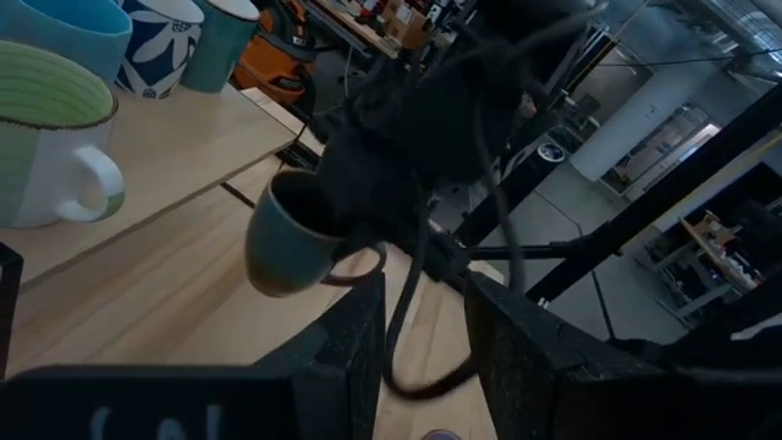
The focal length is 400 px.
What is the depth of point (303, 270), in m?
0.38
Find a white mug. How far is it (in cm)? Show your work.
Pixel: (58, 102)
Edges: (62, 58), (62, 219)
Size in the image = 219 - 58 = 161 px
Real size ~ 10.9 cm
Depth = focal length * real size / size in the image = 400 * 10.9 / 161 = 27.1 cm
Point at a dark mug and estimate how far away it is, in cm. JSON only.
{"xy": [295, 238], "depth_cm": 35.5}
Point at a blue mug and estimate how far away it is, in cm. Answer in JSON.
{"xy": [166, 18], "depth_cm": 38.7}
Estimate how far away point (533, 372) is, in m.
0.07
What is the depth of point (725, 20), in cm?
420.3
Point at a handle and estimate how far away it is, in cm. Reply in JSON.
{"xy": [91, 158], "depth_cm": 24.5}
